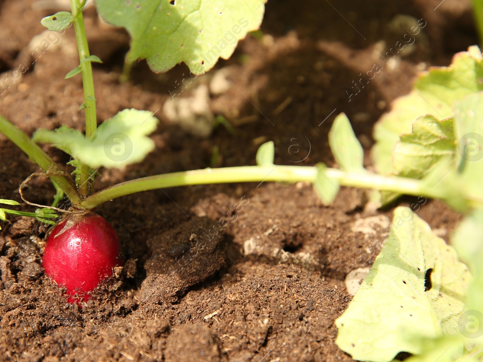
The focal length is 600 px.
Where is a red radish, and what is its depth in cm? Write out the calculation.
Pixel: (81, 255)
Endpoints: (69, 301), (98, 215)
Apparent size = sqrt((98 - 69)^2 + (301 - 215)^2) = 91 px
Physical size: about 3.0 cm
Distance from the camera = focal length * physical size / apparent size = 600 * 3.0 / 91 = 19.8 cm
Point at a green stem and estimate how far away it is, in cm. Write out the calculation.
Pixel: (260, 177)
Endpoints: (84, 199), (435, 191)
Apparent size = sqrt((435 - 84)^2 + (199 - 191)^2) = 351 px
Physical size: about 10.2 cm
Distance from the camera = focal length * physical size / apparent size = 600 * 10.2 / 351 = 17.4 cm
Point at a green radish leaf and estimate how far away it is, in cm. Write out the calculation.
Pixel: (405, 294)
Endpoints: (364, 360), (439, 238)
Apparent size = sqrt((439 - 364)^2 + (360 - 238)^2) = 143 px
Physical size: about 4.7 cm
Distance from the camera = focal length * physical size / apparent size = 600 * 4.7 / 143 = 19.7 cm
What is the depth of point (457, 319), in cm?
19.8
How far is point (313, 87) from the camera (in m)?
0.270
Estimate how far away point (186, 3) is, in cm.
21.7
